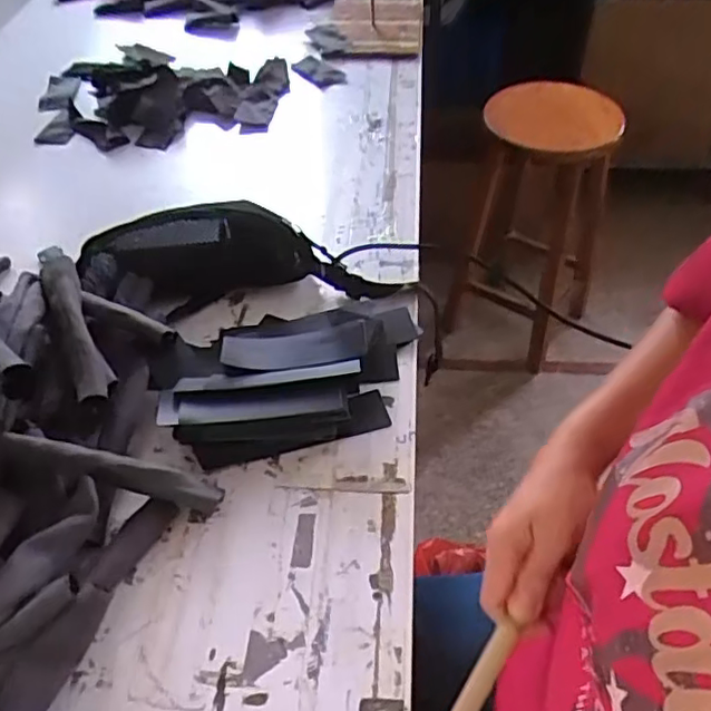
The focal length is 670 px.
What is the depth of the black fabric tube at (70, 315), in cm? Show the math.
Edge pixels: (51, 247), (100, 399)
Physical size ≈ 15.8 cm
Size in pixels = √((100 - 51)² + (399 - 247)²) = 160 px
Distance from the camera = focal length · physical size / size in pixels = 670 · 15.8 / 160 = 66.2 cm
